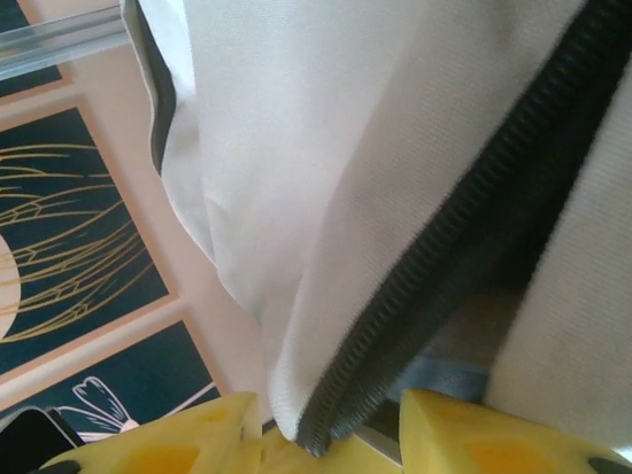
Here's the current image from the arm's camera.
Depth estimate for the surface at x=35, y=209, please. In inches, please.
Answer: 25.1
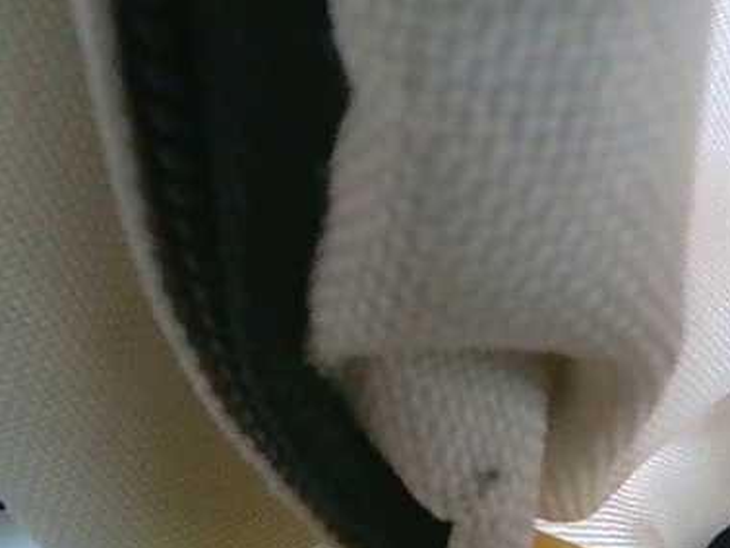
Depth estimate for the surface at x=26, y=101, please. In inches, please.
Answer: 3.0
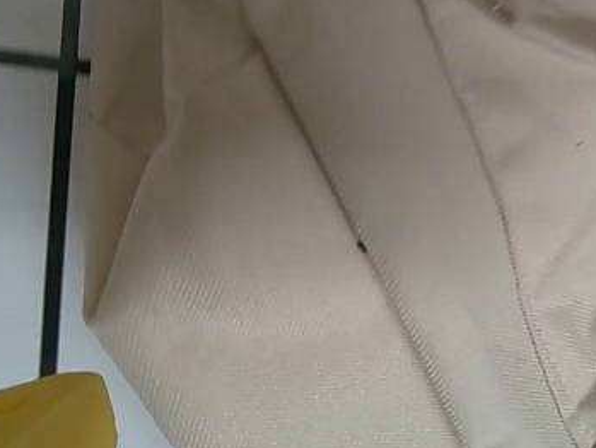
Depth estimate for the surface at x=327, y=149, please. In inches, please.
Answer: 6.1
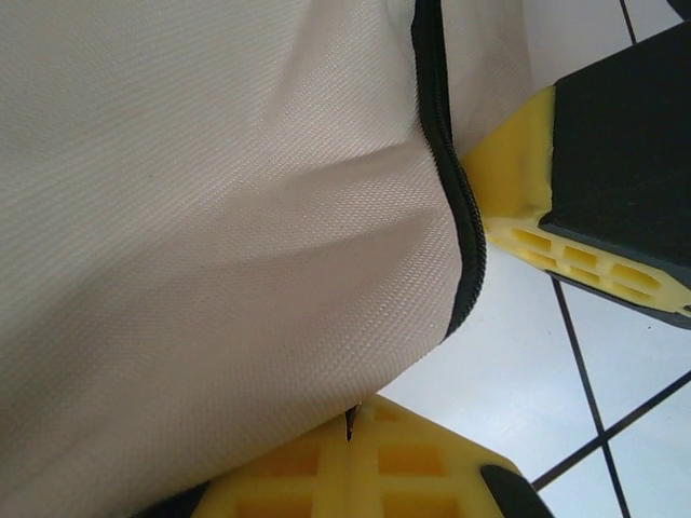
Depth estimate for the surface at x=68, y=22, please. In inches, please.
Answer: 3.9
